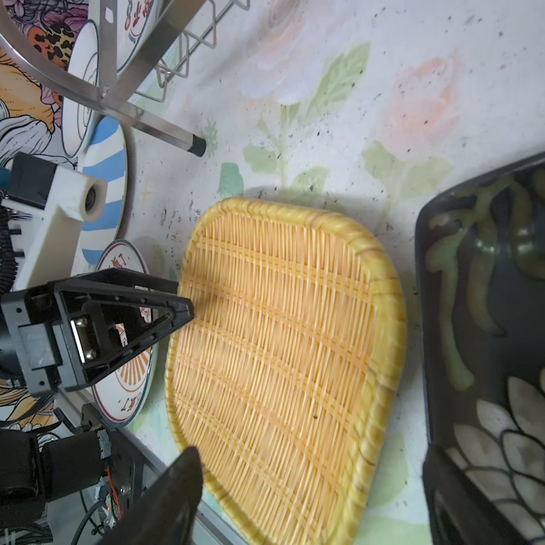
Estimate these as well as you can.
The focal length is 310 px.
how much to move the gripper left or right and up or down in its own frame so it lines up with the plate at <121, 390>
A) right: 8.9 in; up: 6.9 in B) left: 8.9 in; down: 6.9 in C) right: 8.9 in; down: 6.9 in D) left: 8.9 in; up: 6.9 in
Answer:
B
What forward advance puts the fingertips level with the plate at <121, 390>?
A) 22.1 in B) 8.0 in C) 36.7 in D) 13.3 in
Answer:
B
